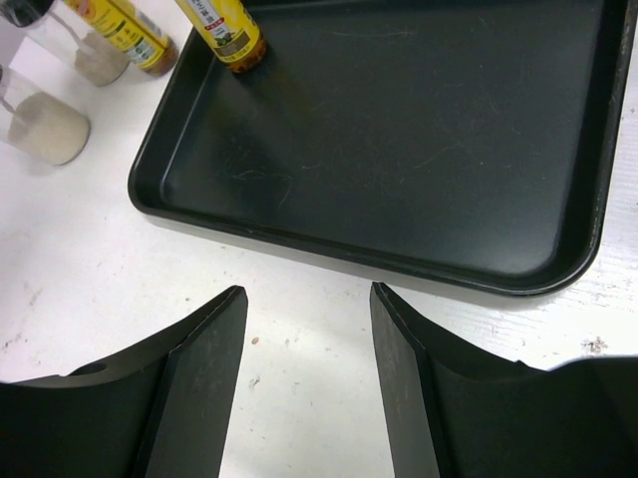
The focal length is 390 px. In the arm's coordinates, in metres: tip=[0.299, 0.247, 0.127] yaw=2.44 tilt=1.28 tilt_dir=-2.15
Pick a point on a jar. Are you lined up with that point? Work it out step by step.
Jar: pixel (41, 124)
Spot straight below the gripper: (379, 333)
Offset right in the image: about -0.306 m
Offset up in the image: about 0.210 m
Image right, in the arm's axes = (cos(yaw), sin(yaw)) = (cos(2.44), sin(2.44)) = (-0.764, 0.645)
Image up, in the arm's axes = (-sin(yaw), cos(yaw)) = (-0.645, -0.764)
Move = offset right * image right + offset up * image up = -0.306 * (-0.764, 0.645) + 0.210 * (-0.645, -0.764) = (0.098, -0.358) m
Goal = tip + move = (0.299, 0.247) + (0.098, -0.358) = (0.397, -0.111) m
Length of the move = sqrt(0.098^2 + (-0.358)^2) = 0.371 m
Lined up (within 0.02 m)? 0.371 >= 0.02, so no
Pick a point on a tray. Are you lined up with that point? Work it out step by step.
Tray: pixel (426, 138)
Spot straight below the gripper: (379, 333)
Offset right in the image: about 0.043 m
Offset up in the image: about 0.127 m
Image right, in the arm's axes = (cos(yaw), sin(yaw)) = (cos(2.44), sin(2.44)) = (-0.764, 0.645)
Image up, in the arm's axes = (-sin(yaw), cos(yaw)) = (-0.645, -0.764)
Move = offset right * image right + offset up * image up = 0.043 * (-0.764, 0.645) + 0.127 * (-0.645, -0.764) = (-0.115, -0.069) m
Goal = tip + move = (0.299, 0.247) + (-0.115, -0.069) = (0.184, 0.178) m
Length of the move = sqrt((-0.115)^2 + (-0.069)^2) = 0.134 m
Lined up (within 0.02 m)? 0.134 >= 0.02, so no
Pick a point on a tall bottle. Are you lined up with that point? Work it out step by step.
Tall bottle: pixel (130, 30)
Spot straight below the gripper: (379, 333)
Offset right in the image: about -0.197 m
Offset up in the image: about 0.275 m
Image right, in the arm's axes = (cos(yaw), sin(yaw)) = (cos(2.44), sin(2.44)) = (-0.764, 0.645)
Image up, in the arm's axes = (-sin(yaw), cos(yaw)) = (-0.645, -0.764)
Move = offset right * image right + offset up * image up = -0.197 * (-0.764, 0.645) + 0.275 * (-0.645, -0.764) = (-0.027, -0.337) m
Goal = tip + move = (0.299, 0.247) + (-0.027, -0.337) = (0.272, -0.090) m
Length of the move = sqrt((-0.027)^2 + (-0.337)^2) = 0.338 m
Lined up (within 0.02 m)? 0.338 >= 0.02, so no
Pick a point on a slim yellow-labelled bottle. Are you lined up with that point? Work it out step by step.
Slim yellow-labelled bottle: pixel (224, 24)
Spot straight below the gripper: (379, 333)
Offset right in the image: about -0.093 m
Offset up in the image: about 0.238 m
Image right, in the arm's axes = (cos(yaw), sin(yaw)) = (cos(2.44), sin(2.44)) = (-0.764, 0.645)
Image up, in the arm's axes = (-sin(yaw), cos(yaw)) = (-0.645, -0.764)
Move = offset right * image right + offset up * image up = -0.093 * (-0.764, 0.645) + 0.238 * (-0.645, -0.764) = (-0.082, -0.242) m
Goal = tip + move = (0.299, 0.247) + (-0.082, -0.242) = (0.217, 0.005) m
Length of the move = sqrt((-0.082)^2 + (-0.242)^2) = 0.256 m
Lined up (within 0.02 m)? 0.256 >= 0.02, so no
